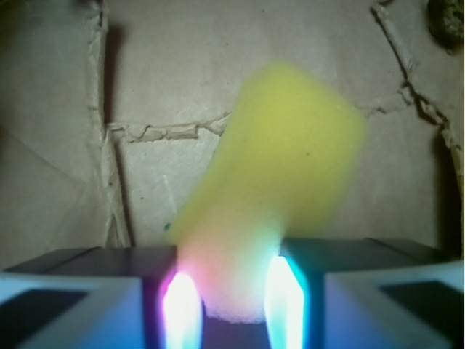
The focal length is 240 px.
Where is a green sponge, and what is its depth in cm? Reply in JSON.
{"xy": [282, 161], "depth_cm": 7.6}
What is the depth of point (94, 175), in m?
0.073
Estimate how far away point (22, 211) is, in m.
0.074
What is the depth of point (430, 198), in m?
0.077
